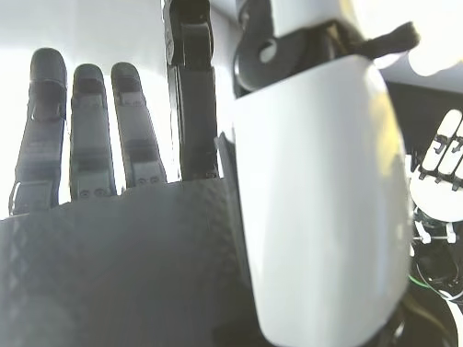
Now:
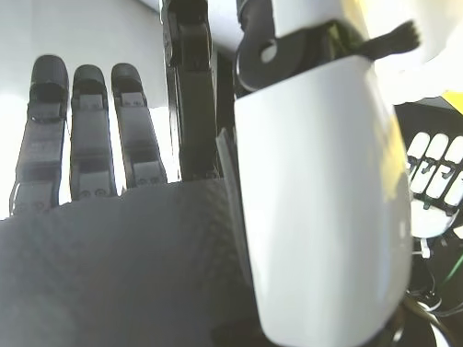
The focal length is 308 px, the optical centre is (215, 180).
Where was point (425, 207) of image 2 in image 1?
[454, 189]
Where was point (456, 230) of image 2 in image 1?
out of view
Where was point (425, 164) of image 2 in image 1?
[456, 143]
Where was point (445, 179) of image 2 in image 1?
out of view
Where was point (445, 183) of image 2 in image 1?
out of view
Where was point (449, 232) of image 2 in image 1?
out of view
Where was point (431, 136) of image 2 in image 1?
out of view
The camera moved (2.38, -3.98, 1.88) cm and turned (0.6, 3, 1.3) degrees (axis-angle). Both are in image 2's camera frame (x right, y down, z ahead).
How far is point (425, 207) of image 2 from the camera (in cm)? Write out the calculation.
In image 1: (454, 189)
Lens distortion: too large to triangulate
Depth by eye ≈ 57.3 cm
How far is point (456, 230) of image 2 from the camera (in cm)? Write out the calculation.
In image 1: out of view, so can't triangulate
Depth by eye ≈ 56.8 cm
